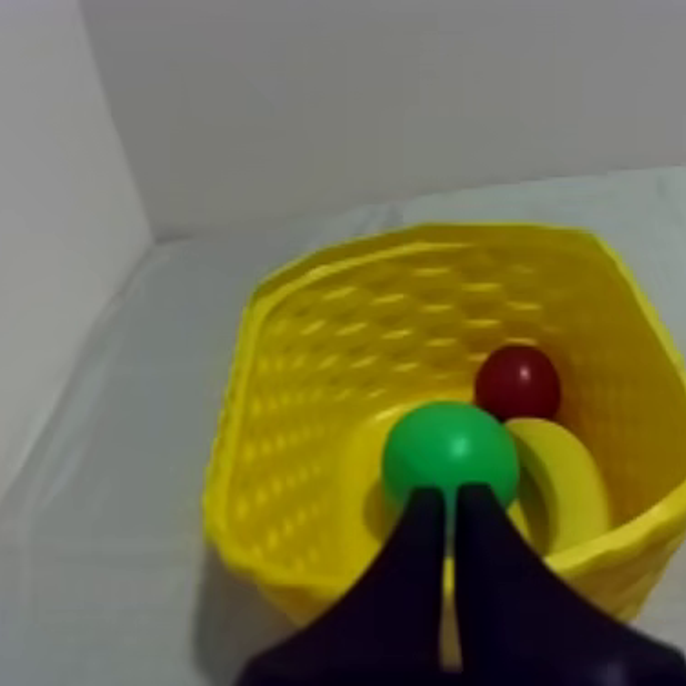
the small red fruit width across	48 millimeters.
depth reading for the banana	327 millimeters.
